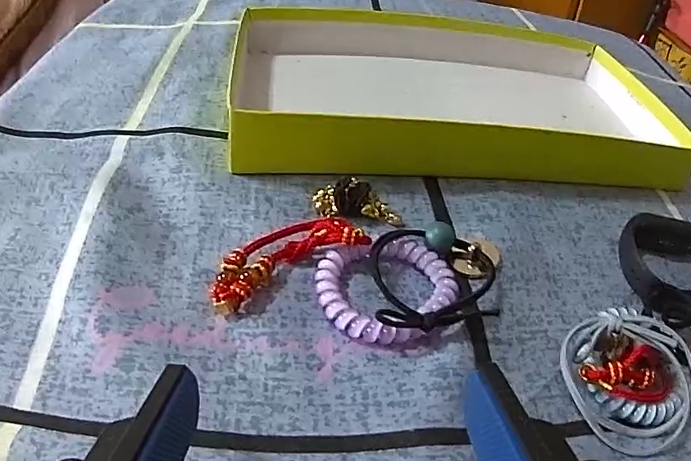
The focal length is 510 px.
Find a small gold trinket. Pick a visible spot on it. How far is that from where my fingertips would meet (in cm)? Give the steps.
Where the fingertips would meet: pixel (327, 373), depth ≈ 13.1 cm
Small gold trinket: pixel (353, 199), depth ≈ 21.2 cm
Ahead = object depth − fingertip depth = 21.2 − 13.1 = 8.1 cm
Right of the fingertips ≈ 1.1 cm
Down from the fingertips ≈ -5.3 cm
Distance = √(ahead² + right² + down²) = √(8.1² + 1.1² + (-5.3)²) = 9.7 cm
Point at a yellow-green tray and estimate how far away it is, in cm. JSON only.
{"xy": [460, 151], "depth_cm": 23.2}
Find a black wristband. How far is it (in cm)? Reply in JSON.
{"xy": [670, 255], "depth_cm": 22.0}
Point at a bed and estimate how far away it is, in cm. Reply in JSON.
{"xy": [89, 251], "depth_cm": 18.8}
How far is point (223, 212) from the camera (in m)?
0.213
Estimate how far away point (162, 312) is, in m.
0.173
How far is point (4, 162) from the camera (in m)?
0.217
